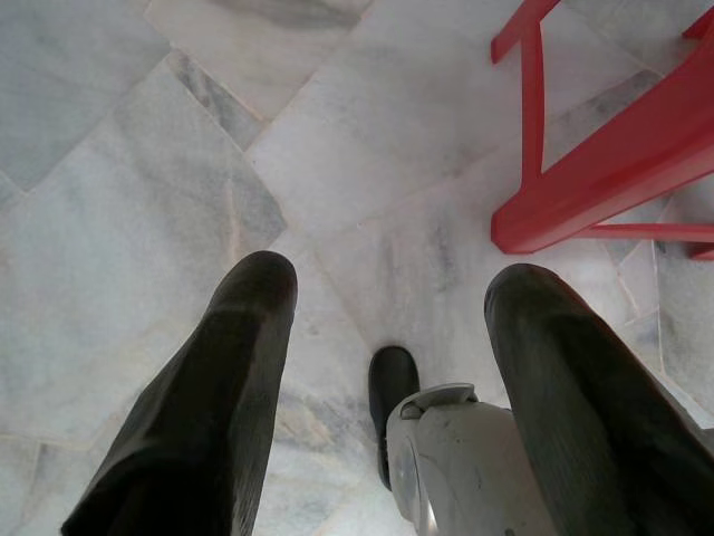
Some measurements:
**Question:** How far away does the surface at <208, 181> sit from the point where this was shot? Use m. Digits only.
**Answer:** 0.671

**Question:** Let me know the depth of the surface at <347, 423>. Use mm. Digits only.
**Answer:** 637

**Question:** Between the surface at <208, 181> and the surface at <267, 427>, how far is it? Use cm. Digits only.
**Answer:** 64.6

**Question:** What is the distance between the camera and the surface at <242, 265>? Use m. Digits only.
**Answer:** 0.098

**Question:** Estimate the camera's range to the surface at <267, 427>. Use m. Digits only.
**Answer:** 0.082

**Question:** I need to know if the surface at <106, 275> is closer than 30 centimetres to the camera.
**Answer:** no

